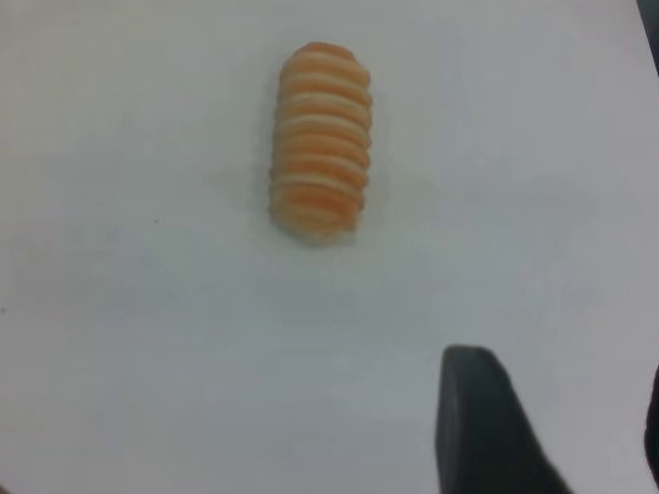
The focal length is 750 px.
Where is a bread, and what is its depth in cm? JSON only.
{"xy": [324, 118], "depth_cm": 46.6}
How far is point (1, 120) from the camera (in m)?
0.50
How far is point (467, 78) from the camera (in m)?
0.54
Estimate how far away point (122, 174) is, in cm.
48.6
